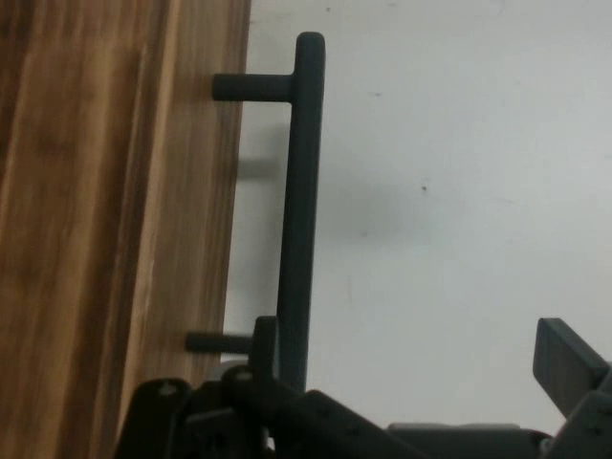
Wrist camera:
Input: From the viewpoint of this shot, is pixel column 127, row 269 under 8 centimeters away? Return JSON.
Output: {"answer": false}
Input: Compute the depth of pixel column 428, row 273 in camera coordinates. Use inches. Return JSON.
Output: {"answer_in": 13.2}
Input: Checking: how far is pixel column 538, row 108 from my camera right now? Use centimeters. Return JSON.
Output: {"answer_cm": 34.9}
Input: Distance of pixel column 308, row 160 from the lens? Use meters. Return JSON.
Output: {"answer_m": 0.294}
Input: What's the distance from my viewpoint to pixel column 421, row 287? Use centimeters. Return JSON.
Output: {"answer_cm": 33.3}
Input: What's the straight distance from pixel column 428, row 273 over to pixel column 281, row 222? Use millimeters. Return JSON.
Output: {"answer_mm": 92}
